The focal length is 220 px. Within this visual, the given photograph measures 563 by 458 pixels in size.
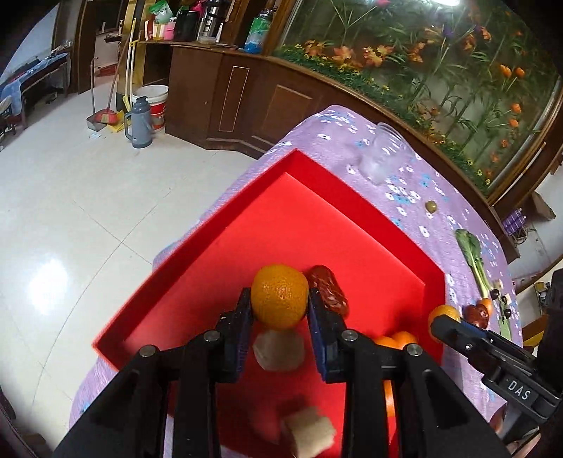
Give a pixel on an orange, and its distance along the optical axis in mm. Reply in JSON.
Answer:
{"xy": [279, 297], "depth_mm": 102}

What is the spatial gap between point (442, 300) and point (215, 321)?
0.233 m

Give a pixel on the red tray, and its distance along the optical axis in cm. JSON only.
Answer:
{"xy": [197, 246], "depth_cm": 13.3}

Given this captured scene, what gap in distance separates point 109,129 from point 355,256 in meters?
2.057

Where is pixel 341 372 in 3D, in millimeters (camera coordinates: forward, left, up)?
(67, -23, -51)

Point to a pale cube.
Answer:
(310, 431)

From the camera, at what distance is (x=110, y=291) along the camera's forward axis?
2.332 ft

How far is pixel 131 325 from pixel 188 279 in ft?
0.167

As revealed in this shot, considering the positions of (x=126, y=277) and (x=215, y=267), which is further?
(x=126, y=277)

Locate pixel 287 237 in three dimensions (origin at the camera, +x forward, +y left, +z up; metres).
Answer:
(0.186, -0.006, 0.000)

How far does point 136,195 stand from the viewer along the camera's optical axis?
1.016 m

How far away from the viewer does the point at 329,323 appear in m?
0.087

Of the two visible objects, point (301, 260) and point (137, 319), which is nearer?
point (137, 319)

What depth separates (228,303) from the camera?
13.7cm

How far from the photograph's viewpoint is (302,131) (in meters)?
0.349

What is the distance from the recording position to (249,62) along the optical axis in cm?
95.6

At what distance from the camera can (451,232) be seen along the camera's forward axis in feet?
1.161

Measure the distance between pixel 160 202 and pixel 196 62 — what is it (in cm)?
88.8

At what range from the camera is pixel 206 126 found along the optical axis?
124.9cm

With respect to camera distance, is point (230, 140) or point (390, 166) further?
point (230, 140)
